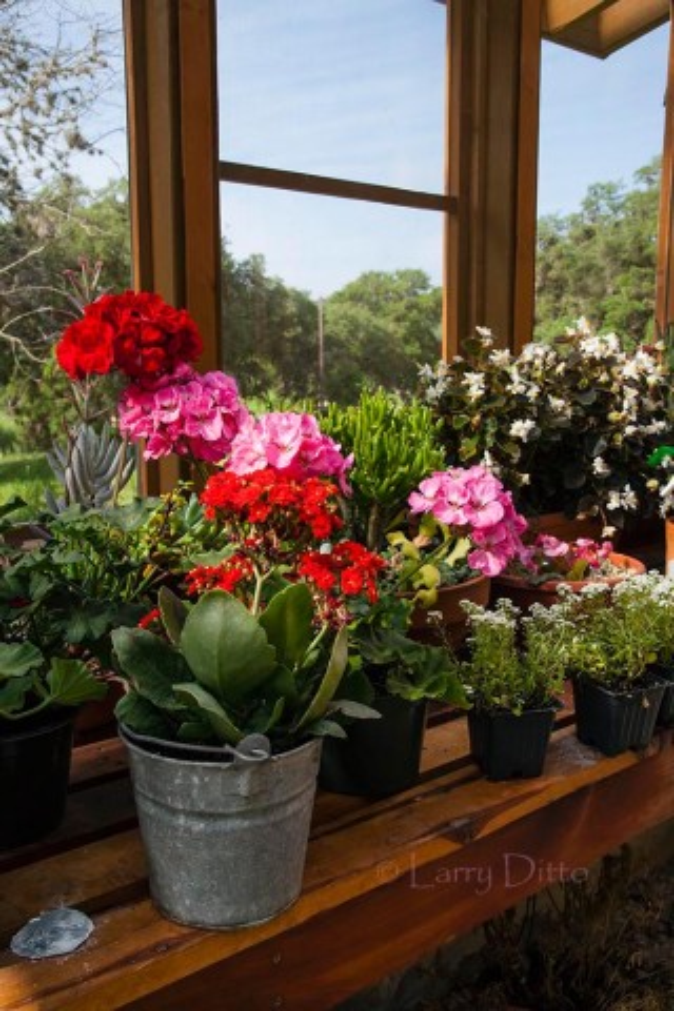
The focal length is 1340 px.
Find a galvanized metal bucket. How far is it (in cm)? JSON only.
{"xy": [224, 826], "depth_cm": 111.6}
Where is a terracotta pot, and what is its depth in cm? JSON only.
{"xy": [552, 586], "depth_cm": 185.5}
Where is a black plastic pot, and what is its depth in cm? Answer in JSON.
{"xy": [375, 750], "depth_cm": 136.0}
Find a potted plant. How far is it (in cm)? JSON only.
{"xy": [243, 698], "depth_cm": 115.6}
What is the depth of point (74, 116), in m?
1.929
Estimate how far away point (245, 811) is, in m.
1.115
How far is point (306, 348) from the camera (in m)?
2.302
